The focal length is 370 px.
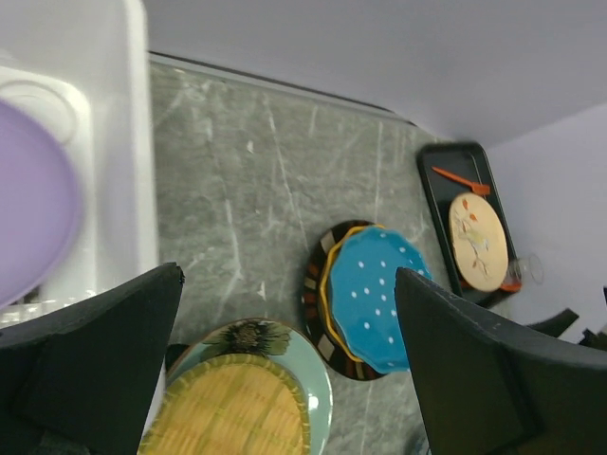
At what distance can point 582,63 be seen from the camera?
1.925 ft

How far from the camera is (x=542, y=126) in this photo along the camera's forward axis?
0.79 m

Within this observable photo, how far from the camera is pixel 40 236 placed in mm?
316

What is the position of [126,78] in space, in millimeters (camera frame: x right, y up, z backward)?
(-131, 113, -275)

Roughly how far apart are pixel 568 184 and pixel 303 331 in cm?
64.7

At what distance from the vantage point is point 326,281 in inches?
18.69

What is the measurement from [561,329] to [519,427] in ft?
1.60

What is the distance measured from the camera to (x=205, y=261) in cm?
44.5

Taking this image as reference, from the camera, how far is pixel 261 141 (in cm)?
52.6

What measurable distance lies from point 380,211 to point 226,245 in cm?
29.0

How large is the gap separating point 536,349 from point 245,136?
1.591 ft

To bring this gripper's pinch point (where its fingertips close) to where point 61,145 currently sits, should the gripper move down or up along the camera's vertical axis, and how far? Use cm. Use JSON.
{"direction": "up", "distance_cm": 10.0}

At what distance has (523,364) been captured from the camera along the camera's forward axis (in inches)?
2.47

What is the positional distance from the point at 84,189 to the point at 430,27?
0.46 m

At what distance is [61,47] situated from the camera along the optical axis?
0.33 meters

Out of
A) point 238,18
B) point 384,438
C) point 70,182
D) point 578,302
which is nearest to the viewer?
point 70,182

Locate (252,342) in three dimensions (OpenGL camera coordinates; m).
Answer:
(-0.053, -0.122, -0.400)

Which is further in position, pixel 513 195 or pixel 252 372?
pixel 513 195

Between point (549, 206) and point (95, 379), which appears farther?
point (549, 206)

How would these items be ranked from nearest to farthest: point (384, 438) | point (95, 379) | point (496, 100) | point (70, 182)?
point (95, 379), point (70, 182), point (384, 438), point (496, 100)

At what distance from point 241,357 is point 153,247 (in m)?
0.17

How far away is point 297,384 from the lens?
1.294 feet

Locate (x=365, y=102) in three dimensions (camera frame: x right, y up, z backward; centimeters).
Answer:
(11.5, 23.0, -67.0)

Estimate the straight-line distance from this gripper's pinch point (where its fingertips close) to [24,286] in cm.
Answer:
26.6

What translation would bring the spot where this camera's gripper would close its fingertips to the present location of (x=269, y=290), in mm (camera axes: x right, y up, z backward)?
(-36, -62, -336)

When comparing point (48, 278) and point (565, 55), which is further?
point (565, 55)

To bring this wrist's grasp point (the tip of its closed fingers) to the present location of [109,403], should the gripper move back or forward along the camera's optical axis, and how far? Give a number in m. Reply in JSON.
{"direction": "back", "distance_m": 0.054}
